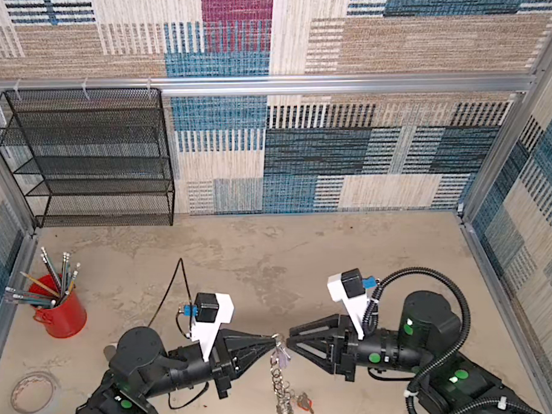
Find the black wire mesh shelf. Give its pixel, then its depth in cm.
(80, 158), 111.8 cm
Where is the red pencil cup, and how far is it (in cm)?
(61, 309), 94.1 cm
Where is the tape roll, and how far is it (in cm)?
(31, 392), 93.1 cm
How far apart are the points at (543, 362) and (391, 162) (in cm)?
56.5
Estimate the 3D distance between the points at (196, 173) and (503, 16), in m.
0.72
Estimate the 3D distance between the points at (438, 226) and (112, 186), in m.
0.87
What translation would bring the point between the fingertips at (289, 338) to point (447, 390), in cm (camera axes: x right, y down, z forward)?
18.3, 4.5, -12.2
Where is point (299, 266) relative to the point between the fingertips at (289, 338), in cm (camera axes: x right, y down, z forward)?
8.0, -10.6, 44.1
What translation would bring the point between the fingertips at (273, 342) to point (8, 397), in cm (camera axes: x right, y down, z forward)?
-50.0, 14.8, 22.3
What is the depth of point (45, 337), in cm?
100.6
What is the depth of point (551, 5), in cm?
85.8
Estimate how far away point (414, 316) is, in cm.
58.2
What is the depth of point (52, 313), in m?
0.94
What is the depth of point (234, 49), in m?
0.92
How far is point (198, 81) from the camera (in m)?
0.99
